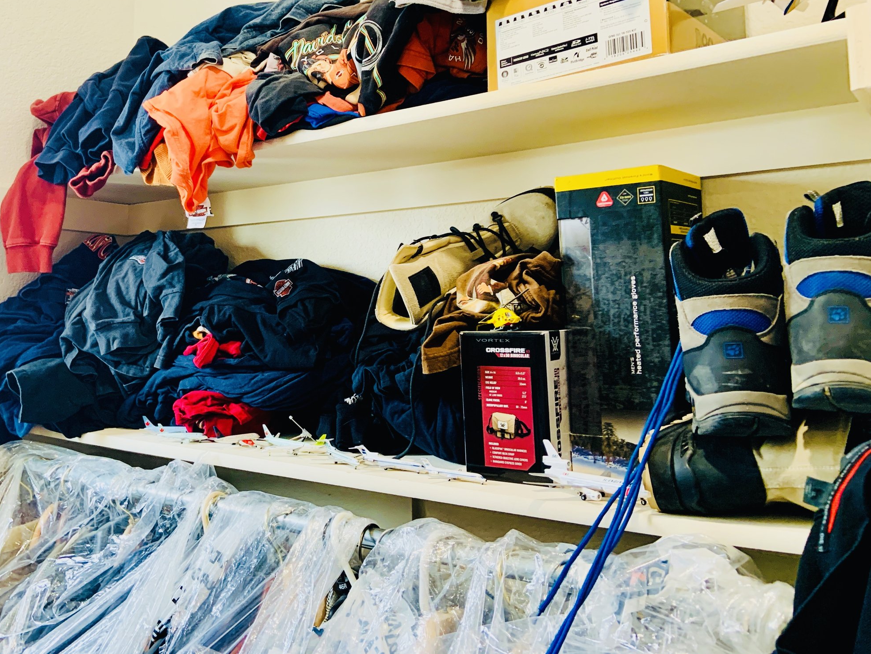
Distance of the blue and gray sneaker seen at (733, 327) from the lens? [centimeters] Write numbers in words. ninety-two centimetres
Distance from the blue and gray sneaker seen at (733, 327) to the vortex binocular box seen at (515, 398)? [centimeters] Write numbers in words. twenty-six centimetres
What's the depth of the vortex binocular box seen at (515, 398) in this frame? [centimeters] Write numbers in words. one hundred ten centimetres
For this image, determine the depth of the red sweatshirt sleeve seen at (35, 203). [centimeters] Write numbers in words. one hundred seventy-four centimetres
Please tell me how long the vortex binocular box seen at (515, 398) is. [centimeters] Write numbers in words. seventeen centimetres
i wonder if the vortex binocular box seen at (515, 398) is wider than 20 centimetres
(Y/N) N
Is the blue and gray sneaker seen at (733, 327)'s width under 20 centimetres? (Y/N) Y
